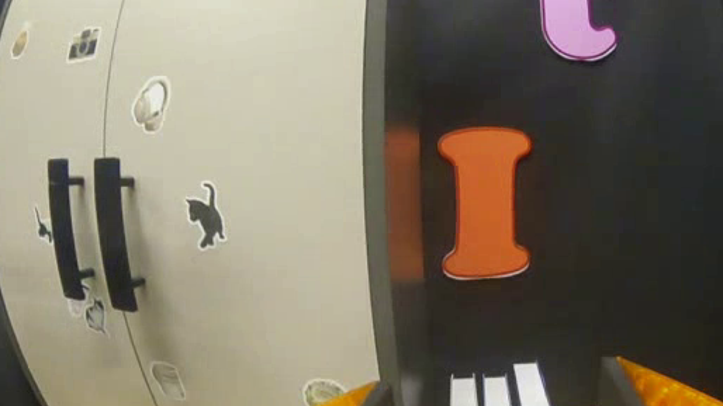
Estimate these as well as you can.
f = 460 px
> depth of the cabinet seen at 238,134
34.1 cm
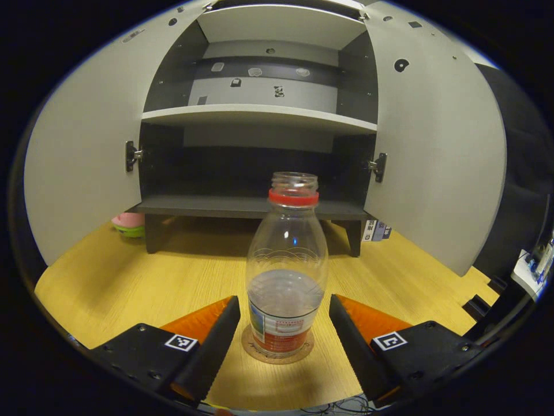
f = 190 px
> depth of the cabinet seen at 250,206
32.5 cm
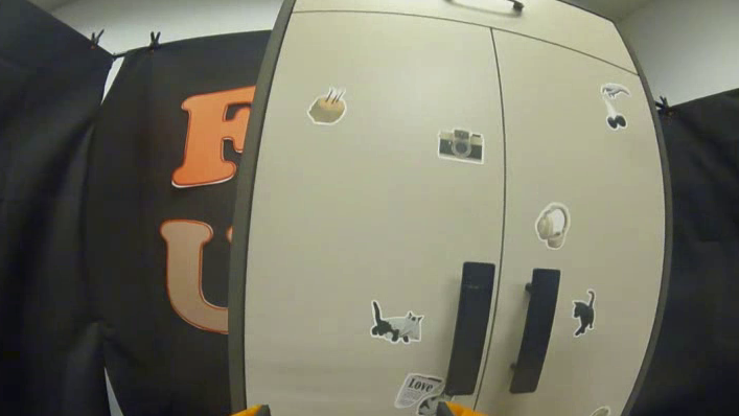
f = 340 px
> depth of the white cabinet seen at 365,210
31.3 cm
